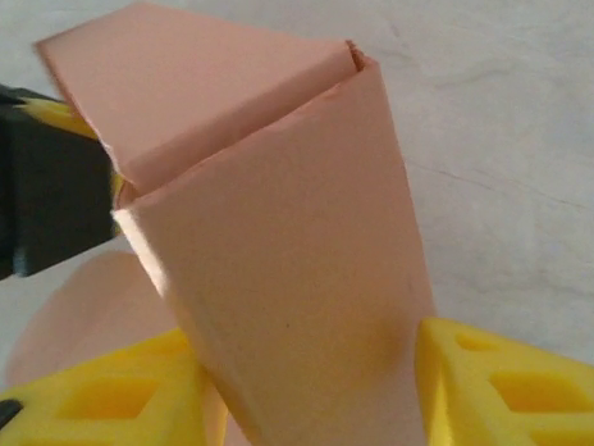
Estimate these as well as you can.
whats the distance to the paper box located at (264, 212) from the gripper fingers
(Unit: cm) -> 3.5
